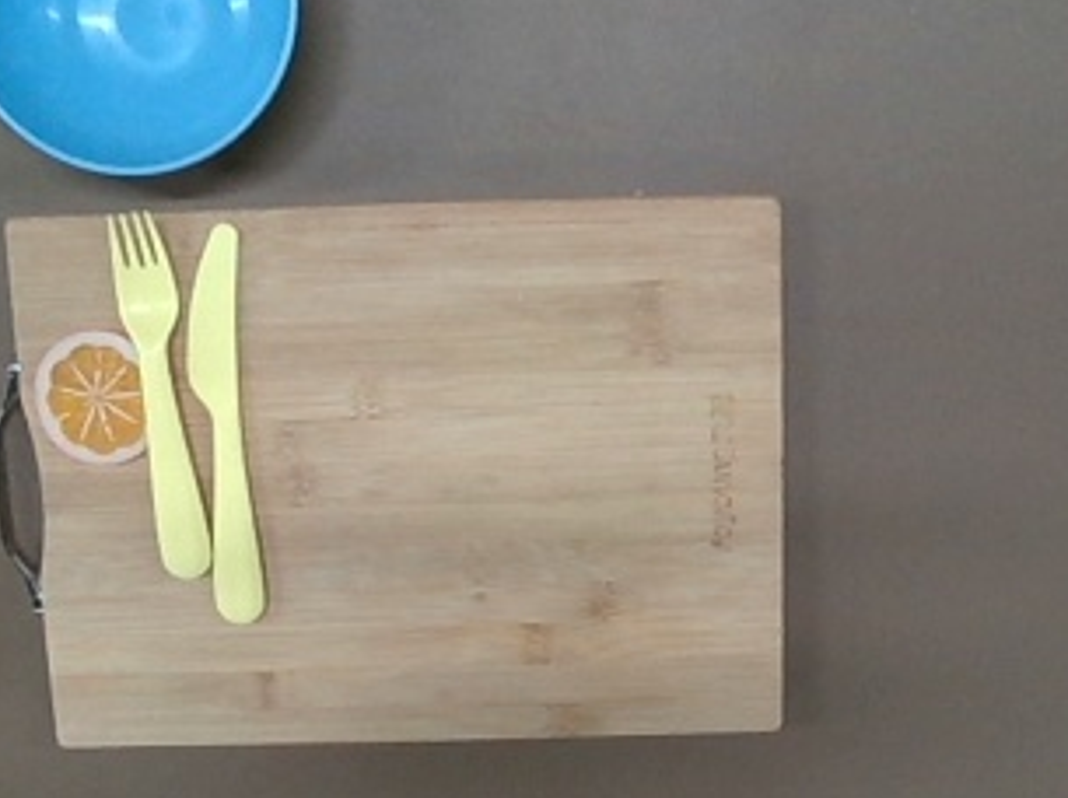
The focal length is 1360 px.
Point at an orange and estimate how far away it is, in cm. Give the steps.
Location: (89, 376)
Endpoints: (89, 334), (89, 463)
Size in pixels = 463 - 334 = 129 px
Actual size ≈ 5.6 cm
Distance = focal length · actual size / size in pixels = 1360 · 5.6 / 129 = 59.0 cm
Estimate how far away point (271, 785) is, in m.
0.626
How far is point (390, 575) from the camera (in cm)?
59.9
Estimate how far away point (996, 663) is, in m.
0.618
